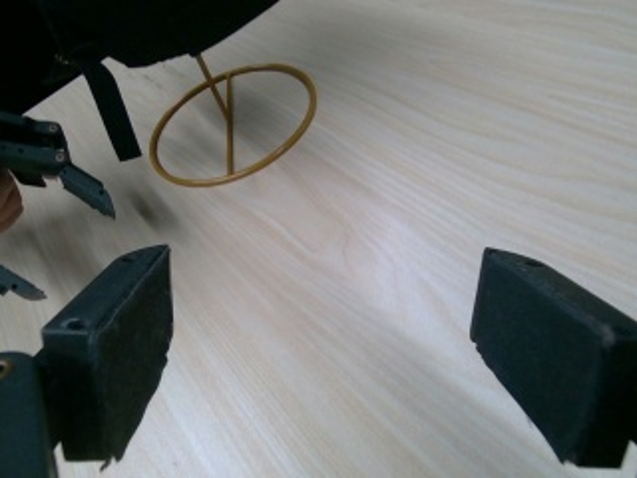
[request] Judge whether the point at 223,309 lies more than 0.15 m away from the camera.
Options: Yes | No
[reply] Yes
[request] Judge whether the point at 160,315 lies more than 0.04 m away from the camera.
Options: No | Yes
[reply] Yes
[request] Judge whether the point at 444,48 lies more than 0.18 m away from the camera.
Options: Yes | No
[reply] Yes
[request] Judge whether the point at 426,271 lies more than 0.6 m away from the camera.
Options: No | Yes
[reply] No
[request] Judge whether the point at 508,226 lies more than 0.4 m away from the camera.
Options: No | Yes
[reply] No
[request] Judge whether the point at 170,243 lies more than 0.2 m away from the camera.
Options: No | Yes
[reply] Yes
